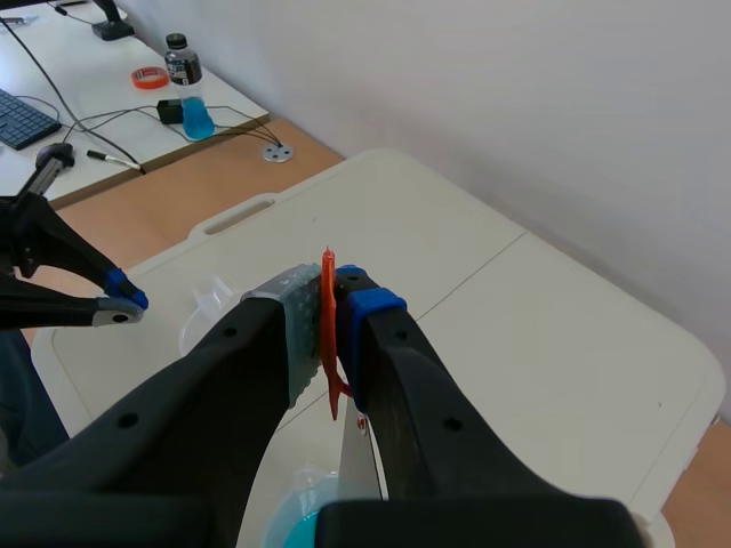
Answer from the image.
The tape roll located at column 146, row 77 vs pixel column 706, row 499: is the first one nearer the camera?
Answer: No
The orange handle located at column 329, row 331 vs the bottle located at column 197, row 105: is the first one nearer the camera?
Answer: Yes
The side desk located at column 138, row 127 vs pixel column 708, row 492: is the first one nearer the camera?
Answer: No
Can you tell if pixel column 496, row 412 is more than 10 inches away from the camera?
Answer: Yes
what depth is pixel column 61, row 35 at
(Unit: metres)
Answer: 1.369
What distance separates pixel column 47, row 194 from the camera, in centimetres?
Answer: 90.2
